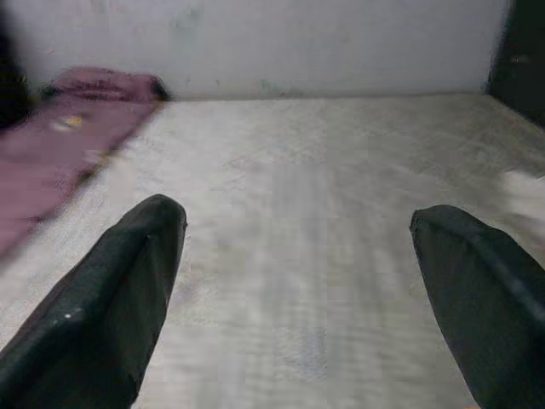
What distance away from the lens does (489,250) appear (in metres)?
0.071

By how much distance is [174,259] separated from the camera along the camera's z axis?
95 mm

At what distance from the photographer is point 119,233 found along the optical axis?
0.243 feet

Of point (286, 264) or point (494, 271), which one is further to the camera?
point (286, 264)

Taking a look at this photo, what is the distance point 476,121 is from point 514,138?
0.466ft

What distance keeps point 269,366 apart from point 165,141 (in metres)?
0.823

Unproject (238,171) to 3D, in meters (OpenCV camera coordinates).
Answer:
(-0.092, -0.077, 0.908)

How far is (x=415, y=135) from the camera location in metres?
1.045

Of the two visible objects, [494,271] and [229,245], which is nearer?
[494,271]

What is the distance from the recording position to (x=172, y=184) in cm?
87.4

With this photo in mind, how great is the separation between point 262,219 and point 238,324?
0.853 ft

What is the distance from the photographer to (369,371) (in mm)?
461

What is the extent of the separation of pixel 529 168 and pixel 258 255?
2.369 ft

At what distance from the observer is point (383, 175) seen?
862 mm

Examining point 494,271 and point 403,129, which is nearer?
point 494,271

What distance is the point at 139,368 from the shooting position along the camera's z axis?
0.246ft

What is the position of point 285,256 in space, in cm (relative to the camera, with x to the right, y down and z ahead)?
(2.3, 10.2, 64.7)

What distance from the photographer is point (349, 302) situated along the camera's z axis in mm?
554

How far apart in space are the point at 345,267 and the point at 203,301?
0.251 metres

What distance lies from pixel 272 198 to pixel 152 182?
32.2cm

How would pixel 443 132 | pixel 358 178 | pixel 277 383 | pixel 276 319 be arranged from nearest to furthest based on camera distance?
pixel 277 383 → pixel 276 319 → pixel 358 178 → pixel 443 132

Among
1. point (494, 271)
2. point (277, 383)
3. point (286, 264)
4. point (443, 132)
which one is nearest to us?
point (494, 271)

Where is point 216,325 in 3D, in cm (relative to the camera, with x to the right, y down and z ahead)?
(-8.7, 18.9, 53.0)
